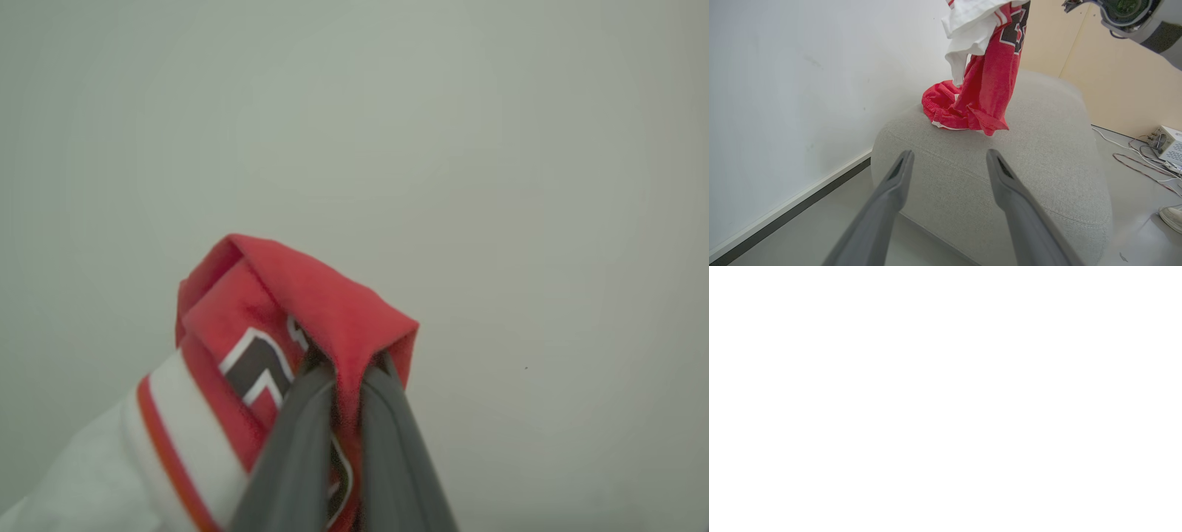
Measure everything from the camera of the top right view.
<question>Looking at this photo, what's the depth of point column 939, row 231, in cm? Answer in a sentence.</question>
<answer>The camera is separated from point column 939, row 231 by 43.5 centimetres.</answer>
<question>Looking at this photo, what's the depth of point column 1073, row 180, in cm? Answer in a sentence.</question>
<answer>The camera is separated from point column 1073, row 180 by 34.3 centimetres.</answer>
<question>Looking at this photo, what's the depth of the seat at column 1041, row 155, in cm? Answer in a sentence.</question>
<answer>The camera is separated from the seat at column 1041, row 155 by 37.8 centimetres.</answer>
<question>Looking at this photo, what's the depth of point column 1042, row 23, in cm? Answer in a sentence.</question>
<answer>The camera is separated from point column 1042, row 23 by 124.7 centimetres.</answer>
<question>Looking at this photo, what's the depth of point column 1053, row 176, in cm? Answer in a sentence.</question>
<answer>The camera is separated from point column 1053, row 176 by 34.5 centimetres.</answer>
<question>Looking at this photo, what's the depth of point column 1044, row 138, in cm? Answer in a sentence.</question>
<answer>The camera is separated from point column 1044, row 138 by 42.3 centimetres.</answer>
